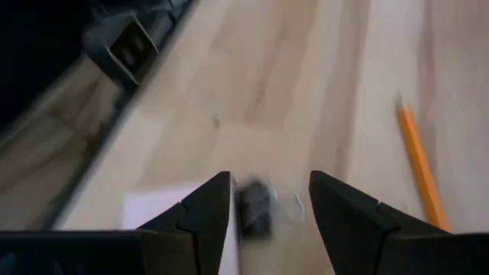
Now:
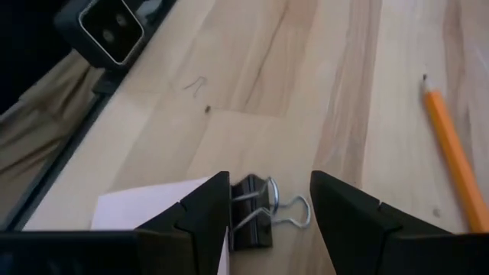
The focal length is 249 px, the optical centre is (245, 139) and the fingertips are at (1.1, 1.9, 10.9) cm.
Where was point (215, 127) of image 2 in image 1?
[224, 137]
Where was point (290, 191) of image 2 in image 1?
[288, 192]
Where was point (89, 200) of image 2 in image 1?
[117, 201]
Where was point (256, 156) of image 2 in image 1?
[258, 162]
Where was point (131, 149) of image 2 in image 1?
[150, 156]
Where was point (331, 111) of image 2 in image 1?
[321, 124]
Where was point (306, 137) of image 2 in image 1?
[301, 146]
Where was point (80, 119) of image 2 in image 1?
[103, 130]
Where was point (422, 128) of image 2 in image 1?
[395, 137]
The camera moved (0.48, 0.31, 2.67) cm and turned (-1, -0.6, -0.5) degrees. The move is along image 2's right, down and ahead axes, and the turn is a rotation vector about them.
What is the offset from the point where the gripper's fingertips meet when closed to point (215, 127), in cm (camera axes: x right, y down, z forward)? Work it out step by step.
In image 1: (224, 137)
Lens distortion: small, but the point shifts too little to triangulate reliably
Depth by eye ≈ 15.5 cm
Right of the camera = (x − centre x) × depth / focal length = (215 − 245) × 15.5 / 249 = -1.9 cm
Down from the camera = (y − centre y) × depth / focal length = (127 − 139) × 15.5 / 249 = -0.7 cm
From the fingertips = (right, down, depth) − fingertips = (-1.9, -0.7, 15.5) − (1.1, 1.9, 10.9) = (-3.0, -2.6, 4.6) cm
If I closed now, would that point be between the fingertips? no
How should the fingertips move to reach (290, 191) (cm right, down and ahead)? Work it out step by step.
In image 1: (288, 192)
Lens distortion: small
With the camera's turn undone = (288, 192) rotated by (1, 0.6, 0.5) degrees = (290, 188)
Shift in y = 188 − 191 = -3 px, too small to triangulate
Depth by eye ≈ 12.6 cm
Right of the camera = (x − centre x) × depth / focal length = (290 − 245) × 12.6 / 249 = 2.3 cm
Down from the camera = (y − centre y) × depth / focal length = (191 − 139) × 12.6 / 249 = 2.6 cm
From the fingertips = (right, down, depth) − fingertips = (2.3, 2.6, 12.6) − (1.1, 1.9, 10.9) = (1.2, 0.7, 1.7) cm
If I closed now, would that point be between the fingertips? maybe
